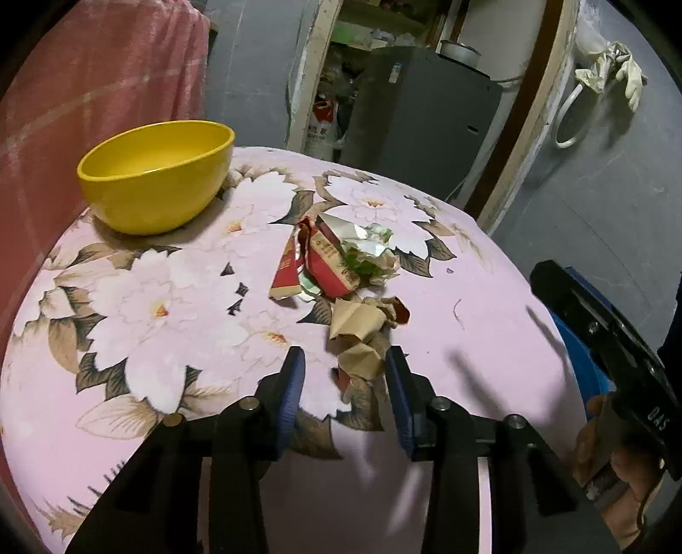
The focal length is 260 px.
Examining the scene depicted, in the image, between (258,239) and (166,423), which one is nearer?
(166,423)

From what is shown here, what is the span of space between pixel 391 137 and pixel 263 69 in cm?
62.2

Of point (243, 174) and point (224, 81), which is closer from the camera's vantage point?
point (243, 174)

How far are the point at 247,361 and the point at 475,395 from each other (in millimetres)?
128

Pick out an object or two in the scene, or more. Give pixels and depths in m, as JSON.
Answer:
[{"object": "smooth yellow bowl", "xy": [158, 188], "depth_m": 0.121}]

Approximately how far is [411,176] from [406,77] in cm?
44.3

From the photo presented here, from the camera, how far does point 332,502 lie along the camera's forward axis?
0.254 ft

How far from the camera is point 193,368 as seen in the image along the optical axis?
0.11 metres

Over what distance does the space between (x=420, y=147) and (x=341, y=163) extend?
1.944 feet

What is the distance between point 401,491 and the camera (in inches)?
3.38

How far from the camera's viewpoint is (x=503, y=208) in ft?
2.54

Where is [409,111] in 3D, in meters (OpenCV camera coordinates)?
(0.258, -0.673, 0.810)

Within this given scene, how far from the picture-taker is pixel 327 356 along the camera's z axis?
13.6 cm

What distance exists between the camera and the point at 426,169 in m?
1.02

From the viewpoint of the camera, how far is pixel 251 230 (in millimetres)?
184

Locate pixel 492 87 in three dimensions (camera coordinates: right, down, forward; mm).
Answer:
(647, -865, 737)

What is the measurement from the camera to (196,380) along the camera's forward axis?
102mm

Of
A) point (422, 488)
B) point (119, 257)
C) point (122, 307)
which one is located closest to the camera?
point (422, 488)
